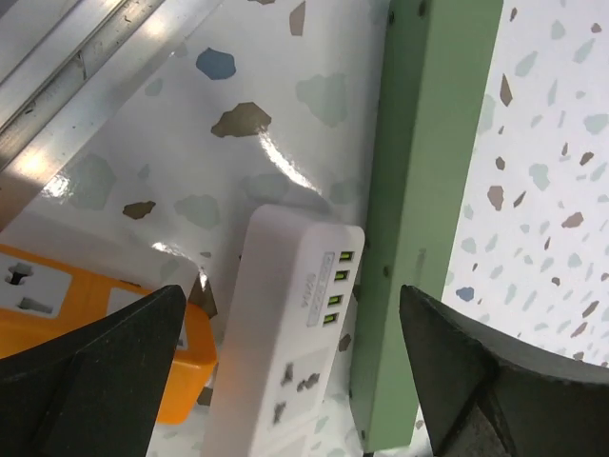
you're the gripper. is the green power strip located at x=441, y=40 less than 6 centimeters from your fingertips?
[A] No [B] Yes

[A] No

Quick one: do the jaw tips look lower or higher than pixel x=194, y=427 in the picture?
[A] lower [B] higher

[B] higher

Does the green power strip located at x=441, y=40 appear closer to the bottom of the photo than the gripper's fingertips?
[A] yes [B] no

[B] no

